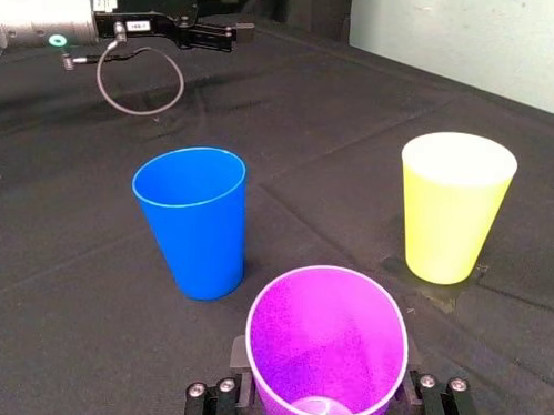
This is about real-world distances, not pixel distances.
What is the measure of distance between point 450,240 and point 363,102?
1.004 feet

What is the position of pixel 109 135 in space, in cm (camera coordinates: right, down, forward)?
(-18.2, -7.8, 48.3)

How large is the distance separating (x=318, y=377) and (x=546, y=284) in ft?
0.579

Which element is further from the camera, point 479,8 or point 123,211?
point 479,8

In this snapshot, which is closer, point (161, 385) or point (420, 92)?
point (161, 385)

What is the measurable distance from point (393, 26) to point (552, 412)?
91.0 cm

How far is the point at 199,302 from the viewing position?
0.281 meters

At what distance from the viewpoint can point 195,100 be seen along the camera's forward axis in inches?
21.66

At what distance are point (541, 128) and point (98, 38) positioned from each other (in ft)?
1.499

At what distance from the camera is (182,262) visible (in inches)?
10.14

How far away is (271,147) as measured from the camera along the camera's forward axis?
0.444 m

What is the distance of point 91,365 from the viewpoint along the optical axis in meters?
0.247

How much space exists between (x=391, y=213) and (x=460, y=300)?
0.314 feet

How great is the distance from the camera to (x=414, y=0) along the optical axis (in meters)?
0.887

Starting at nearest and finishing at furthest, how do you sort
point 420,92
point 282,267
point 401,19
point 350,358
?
point 350,358 < point 282,267 < point 420,92 < point 401,19

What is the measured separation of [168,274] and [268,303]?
0.490ft

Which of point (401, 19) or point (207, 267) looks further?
point (401, 19)

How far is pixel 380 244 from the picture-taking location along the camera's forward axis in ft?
1.035

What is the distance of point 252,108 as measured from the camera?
0.524 metres

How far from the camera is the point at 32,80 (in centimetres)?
63.4

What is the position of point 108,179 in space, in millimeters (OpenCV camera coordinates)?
(-155, -26, 409)

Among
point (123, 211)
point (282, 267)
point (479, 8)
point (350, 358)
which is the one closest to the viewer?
point (350, 358)

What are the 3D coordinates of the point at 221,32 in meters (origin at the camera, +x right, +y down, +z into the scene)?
(-0.053, -0.169, 0.426)
